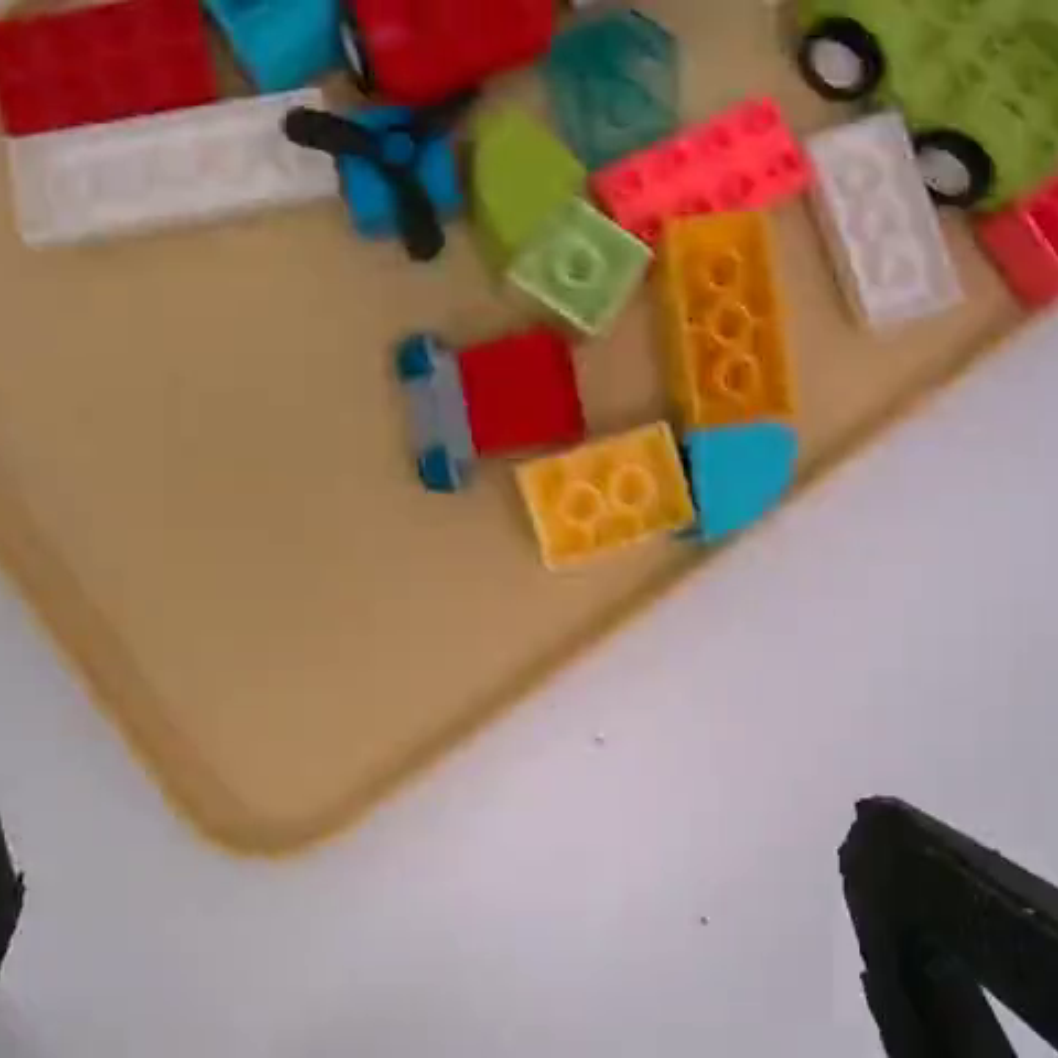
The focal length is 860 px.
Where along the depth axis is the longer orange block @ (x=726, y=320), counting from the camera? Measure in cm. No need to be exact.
26 cm
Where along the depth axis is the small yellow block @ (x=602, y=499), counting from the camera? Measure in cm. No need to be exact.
26 cm
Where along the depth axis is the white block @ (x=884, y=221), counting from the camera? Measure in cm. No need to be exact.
27 cm
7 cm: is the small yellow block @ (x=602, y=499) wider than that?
no
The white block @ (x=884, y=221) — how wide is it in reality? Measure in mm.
35 mm
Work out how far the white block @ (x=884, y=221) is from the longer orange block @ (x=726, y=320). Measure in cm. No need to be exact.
7 cm
